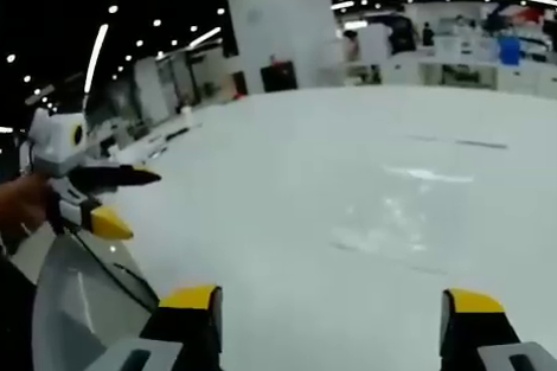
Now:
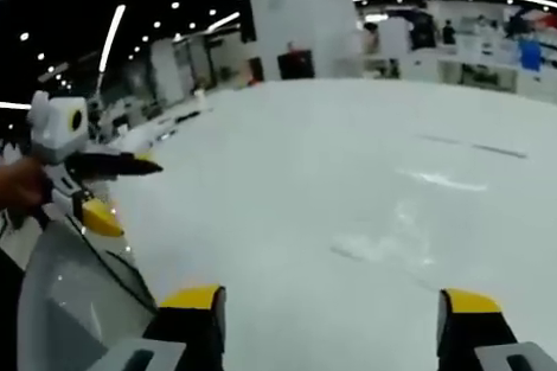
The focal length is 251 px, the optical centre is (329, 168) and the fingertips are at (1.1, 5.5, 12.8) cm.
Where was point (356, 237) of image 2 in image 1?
[349, 233]
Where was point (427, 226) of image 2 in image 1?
[416, 219]
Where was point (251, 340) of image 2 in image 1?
[251, 337]
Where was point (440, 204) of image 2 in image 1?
[427, 197]
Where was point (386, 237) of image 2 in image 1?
[378, 230]
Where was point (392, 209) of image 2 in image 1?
[381, 204]
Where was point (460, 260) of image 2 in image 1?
[449, 246]
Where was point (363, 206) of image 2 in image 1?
[353, 204]
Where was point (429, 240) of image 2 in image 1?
[419, 230]
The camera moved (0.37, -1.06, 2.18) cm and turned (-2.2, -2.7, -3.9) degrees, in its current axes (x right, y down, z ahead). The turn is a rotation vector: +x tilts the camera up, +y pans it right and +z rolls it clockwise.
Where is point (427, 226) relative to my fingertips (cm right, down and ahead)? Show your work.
In image 1: (416, 219)
Lens distortion: too large to triangulate
Estimated depth ≈ 30.5 cm
Right of the camera ≈ 12.8 cm
Down from the camera ≈ 7.7 cm
Offset = (right, down, depth) − fingertips = (12.8, 7.7, 30.5) − (1.1, 5.5, 12.8) = (11.7, 2.2, 17.7) cm
Between the fingers? no
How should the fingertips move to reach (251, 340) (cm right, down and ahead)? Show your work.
In image 1: (251, 337)
Lens distortion: too large to triangulate
Estimated depth ≈ 19.5 cm
Right of the camera ≈ -7.6 cm
Down from the camera ≈ 16.9 cm
Offset = (right, down, depth) − fingertips = (-7.6, 16.9, 19.5) − (1.1, 5.5, 12.8) = (-8.7, 11.4, 6.7) cm
Between the fingers? no
